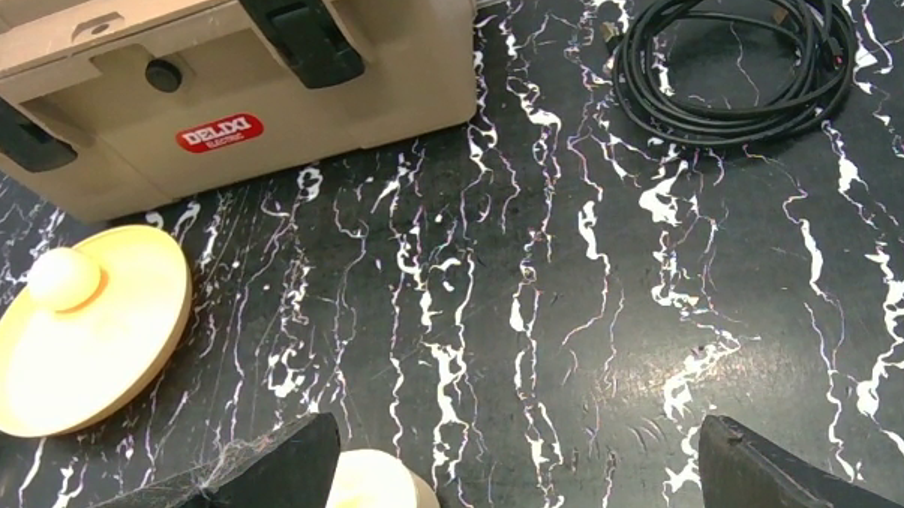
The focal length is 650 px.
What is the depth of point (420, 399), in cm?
44.3
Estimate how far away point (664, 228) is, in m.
0.453
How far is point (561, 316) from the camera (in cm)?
44.2
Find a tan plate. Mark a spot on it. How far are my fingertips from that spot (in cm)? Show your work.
Where the fingertips would meet: pixel (512, 430), depth ~ 14.9 cm
Tan plate: pixel (84, 339), depth ~ 55.6 cm
Ahead = object depth - fingertip depth = 55.6 - 14.9 = 40.7 cm
Right of the fingertips ~ -39.2 cm
Down from the fingertips ~ -2.9 cm
Total distance = sqrt(ahead**2 + right**2 + down**2) = sqrt(40.7**2 + (-39.2)**2 + (-2.9)**2) = 56.6 cm
